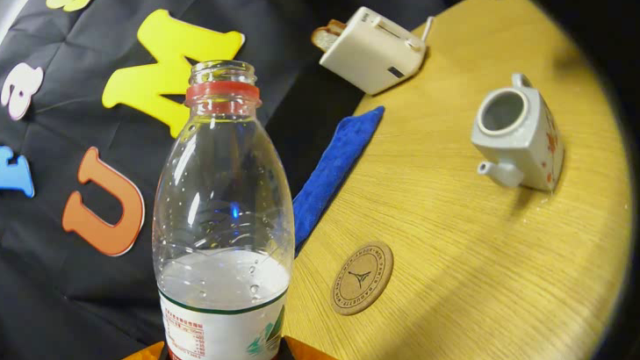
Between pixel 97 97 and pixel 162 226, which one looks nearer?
pixel 162 226

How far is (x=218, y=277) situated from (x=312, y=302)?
0.270 m

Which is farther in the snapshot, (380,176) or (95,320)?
(95,320)

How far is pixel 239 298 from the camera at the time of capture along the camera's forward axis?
0.281 ft

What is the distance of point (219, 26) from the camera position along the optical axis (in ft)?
1.804

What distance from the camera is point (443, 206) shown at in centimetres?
25.8

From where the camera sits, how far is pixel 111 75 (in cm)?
54.1

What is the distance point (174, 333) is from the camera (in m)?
0.084

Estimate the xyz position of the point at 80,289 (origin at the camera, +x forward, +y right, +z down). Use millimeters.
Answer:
(545, -698, 357)

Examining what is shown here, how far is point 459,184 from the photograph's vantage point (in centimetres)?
25.9

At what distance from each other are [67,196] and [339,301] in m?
0.803

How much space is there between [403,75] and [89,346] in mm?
1049

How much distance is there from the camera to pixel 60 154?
0.556 metres

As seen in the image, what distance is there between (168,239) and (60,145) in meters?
0.840

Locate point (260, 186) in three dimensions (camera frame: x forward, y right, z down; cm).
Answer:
(9.5, -2.0, 0.2)

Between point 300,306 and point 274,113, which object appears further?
point 274,113

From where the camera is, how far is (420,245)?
9.65 inches
